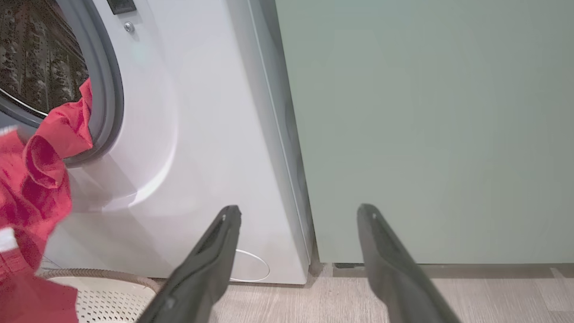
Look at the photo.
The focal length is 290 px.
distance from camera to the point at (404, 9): 9.5 inches
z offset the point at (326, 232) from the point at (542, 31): 7.8 inches
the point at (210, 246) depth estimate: 3.4 inches
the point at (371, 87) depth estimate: 11.2 inches
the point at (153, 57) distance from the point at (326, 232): 12.4 inches
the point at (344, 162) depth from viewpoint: 13.6 inches
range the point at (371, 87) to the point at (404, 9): 2.7 inches
